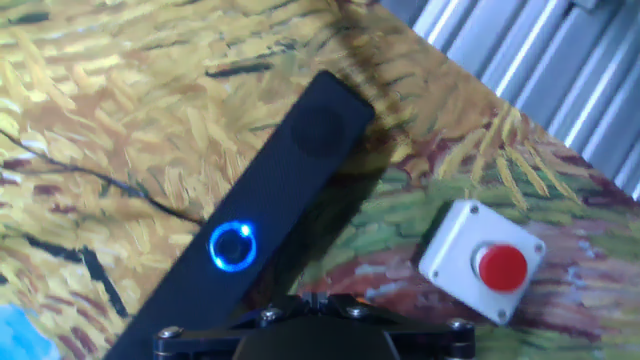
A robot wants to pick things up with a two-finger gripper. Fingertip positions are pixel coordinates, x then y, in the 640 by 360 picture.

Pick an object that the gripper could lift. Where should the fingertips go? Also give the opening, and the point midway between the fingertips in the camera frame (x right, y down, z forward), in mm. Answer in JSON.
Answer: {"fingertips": [[460, 310], [496, 207]], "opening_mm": 90, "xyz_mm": [128, 69, 372]}

